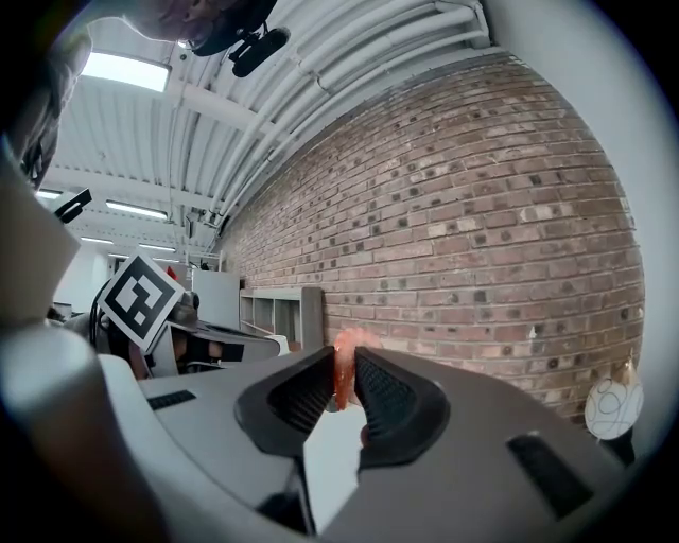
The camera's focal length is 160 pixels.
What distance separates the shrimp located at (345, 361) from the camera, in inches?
4.1 inches.
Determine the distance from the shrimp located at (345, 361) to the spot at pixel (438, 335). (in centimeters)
51.0 centimeters.
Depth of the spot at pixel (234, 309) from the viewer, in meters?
1.467 meters.
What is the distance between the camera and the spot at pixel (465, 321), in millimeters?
425 millimeters.
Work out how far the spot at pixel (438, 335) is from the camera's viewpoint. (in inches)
18.6 inches.
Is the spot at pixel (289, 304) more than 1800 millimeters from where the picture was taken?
No.
